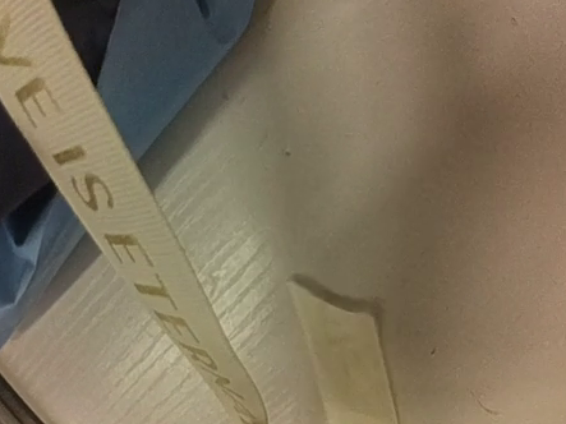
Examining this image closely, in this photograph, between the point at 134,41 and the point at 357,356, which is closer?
the point at 134,41

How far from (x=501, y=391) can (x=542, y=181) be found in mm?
76

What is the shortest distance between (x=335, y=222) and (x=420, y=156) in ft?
0.115

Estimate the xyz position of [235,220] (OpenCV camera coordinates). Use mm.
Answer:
(-16, 3, 144)

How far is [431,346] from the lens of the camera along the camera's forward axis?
0.140 meters

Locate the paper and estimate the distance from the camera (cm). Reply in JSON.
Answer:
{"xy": [182, 31], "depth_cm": 9.6}

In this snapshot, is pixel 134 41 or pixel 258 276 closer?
pixel 134 41

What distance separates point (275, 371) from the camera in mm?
147

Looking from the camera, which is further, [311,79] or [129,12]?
[311,79]

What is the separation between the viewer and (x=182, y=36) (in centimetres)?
9.7

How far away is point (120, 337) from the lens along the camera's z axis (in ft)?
0.500

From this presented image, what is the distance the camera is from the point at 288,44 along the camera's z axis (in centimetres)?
13.8

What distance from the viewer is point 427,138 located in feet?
0.445

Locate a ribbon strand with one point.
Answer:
[99,190]

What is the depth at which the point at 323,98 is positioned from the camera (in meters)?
0.138

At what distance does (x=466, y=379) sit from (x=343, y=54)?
0.120 m

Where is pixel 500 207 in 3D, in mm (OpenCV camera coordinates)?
(72, -2, 135)

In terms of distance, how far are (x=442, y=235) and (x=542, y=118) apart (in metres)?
0.054

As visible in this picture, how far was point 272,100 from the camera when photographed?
14.0cm
